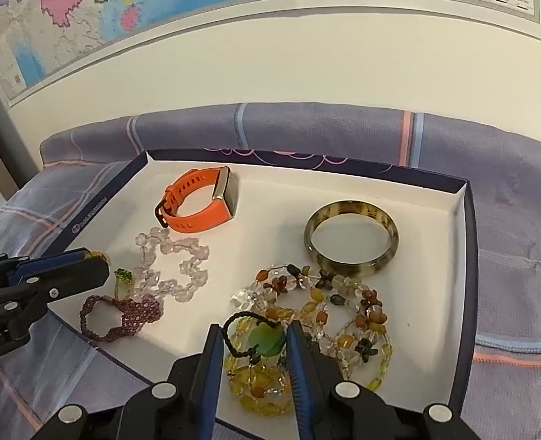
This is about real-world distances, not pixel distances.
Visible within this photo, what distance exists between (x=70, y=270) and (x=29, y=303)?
0.122ft

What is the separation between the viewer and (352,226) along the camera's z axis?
0.679 ft

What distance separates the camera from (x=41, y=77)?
404mm

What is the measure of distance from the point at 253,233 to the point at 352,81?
0.546 ft

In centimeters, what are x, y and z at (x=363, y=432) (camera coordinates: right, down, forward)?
(2.2, 4.8, 5.7)

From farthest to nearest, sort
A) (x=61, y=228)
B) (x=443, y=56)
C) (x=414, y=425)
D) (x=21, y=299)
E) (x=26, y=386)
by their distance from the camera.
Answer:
(x=61, y=228), (x=443, y=56), (x=26, y=386), (x=21, y=299), (x=414, y=425)

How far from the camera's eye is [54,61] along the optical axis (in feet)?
1.211

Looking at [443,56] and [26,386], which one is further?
[443,56]

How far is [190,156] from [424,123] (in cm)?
21.3

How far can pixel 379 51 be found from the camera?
0.746 ft

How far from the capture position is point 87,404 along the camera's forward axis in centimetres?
14.0

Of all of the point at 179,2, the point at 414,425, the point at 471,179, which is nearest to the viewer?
the point at 414,425

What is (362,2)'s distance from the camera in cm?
20.3

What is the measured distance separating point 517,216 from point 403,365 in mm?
157

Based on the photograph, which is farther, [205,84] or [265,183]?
[205,84]

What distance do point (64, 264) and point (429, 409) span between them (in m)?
0.195

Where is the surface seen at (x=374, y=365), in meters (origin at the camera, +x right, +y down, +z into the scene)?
(0.052, 0.070, 0.134)

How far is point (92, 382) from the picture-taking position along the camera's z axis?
151 mm

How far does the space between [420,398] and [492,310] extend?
72mm

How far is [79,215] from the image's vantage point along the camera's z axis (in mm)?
241

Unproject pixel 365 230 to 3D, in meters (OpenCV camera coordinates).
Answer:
(0.064, 0.006, 0.202)

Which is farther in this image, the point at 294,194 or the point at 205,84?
the point at 205,84

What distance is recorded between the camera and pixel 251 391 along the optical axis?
0.435 ft
